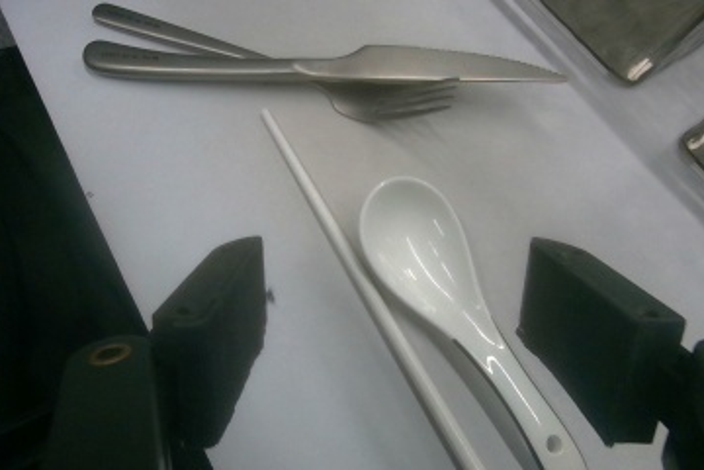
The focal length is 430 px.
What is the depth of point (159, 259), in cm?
17.7
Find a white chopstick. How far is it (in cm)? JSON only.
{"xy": [440, 416], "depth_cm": 16.4}
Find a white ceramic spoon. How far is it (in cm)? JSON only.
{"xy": [415, 245], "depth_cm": 17.4}
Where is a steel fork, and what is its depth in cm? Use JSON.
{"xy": [366, 102], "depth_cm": 20.9}
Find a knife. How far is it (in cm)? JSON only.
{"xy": [380, 63], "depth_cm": 20.2}
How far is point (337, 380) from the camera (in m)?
0.17
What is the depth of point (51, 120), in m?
0.20
